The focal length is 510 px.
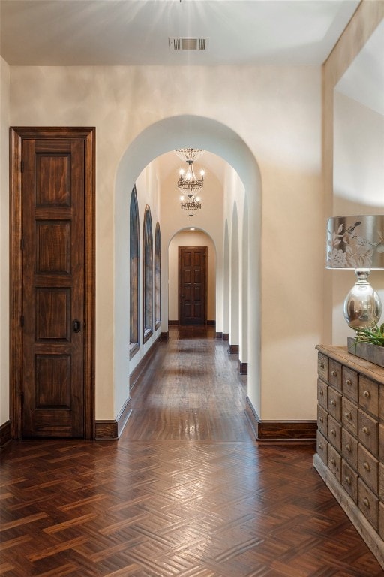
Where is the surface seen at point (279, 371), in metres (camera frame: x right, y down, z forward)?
(0.86, 0.81, 5.03)

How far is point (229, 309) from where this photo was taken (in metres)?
12.7

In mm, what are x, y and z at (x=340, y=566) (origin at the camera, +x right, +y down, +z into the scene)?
(817, 1522, 2816)

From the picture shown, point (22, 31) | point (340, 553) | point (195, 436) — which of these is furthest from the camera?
point (195, 436)

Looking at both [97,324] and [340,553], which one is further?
[97,324]

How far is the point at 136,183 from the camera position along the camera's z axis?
8.88 meters

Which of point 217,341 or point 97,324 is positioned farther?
point 217,341

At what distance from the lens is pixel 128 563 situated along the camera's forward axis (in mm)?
2834

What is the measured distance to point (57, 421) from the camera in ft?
16.5

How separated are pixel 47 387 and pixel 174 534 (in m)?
2.36

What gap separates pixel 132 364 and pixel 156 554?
5.10 metres

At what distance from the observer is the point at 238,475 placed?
4.15 meters

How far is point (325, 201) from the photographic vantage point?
495 centimetres

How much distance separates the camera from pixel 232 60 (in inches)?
191

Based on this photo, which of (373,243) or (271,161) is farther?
(271,161)

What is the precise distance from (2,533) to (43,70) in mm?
4041

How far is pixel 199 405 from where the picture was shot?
6555 millimetres

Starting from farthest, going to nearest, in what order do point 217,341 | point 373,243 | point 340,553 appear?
point 217,341 → point 373,243 → point 340,553

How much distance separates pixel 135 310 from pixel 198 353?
3229 mm

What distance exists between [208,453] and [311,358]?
1351 millimetres

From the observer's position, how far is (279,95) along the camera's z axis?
500cm

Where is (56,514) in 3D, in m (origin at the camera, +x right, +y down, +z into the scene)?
(-0.91, 1.51, 3.45)

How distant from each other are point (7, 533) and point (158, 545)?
0.96m
